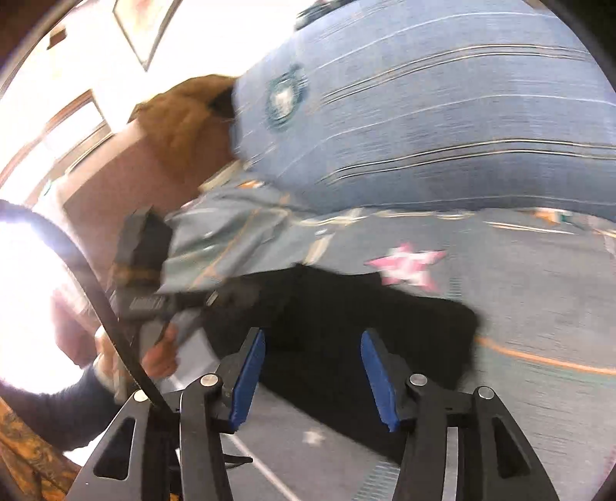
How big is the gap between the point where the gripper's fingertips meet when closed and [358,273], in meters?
0.175

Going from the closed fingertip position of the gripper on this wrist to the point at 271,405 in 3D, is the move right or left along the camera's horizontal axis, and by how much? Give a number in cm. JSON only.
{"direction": "left", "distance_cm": 3.8}

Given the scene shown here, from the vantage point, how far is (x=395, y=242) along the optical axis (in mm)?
304

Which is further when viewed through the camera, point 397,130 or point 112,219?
point 112,219

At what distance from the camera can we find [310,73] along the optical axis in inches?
13.97

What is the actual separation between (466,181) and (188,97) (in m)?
0.738

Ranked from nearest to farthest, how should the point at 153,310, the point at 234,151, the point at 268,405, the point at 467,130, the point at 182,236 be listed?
the point at 153,310, the point at 268,405, the point at 467,130, the point at 182,236, the point at 234,151

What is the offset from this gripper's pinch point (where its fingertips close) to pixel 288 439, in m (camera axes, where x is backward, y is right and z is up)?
(-0.040, -0.019, -0.108)

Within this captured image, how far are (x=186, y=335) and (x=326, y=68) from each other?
0.570 meters

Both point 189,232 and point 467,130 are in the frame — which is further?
point 189,232

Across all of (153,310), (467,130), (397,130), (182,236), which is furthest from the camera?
(182,236)

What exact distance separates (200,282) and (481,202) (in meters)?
0.510

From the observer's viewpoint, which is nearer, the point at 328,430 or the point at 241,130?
the point at 328,430

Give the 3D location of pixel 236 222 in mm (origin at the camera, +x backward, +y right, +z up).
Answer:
(-478, -153, 104)

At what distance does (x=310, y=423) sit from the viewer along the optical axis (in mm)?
173

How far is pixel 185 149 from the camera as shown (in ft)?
1.758

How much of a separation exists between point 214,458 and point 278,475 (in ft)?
0.512

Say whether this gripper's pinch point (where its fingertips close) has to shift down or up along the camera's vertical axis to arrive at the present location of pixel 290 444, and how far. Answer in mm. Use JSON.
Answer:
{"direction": "down", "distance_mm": 110}

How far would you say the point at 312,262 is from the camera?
1.201 ft

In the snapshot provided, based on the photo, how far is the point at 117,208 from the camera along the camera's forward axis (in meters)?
0.480

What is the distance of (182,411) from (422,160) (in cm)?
40.2

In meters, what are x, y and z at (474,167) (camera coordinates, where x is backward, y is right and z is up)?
(-0.263, 0.244, 0.156)

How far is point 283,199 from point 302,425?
467 mm

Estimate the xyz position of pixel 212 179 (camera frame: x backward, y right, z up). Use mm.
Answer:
(-620, -285, 273)

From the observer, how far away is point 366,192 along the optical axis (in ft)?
1.384

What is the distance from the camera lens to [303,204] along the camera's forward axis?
0.536 metres

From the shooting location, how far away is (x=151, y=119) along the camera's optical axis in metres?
0.467
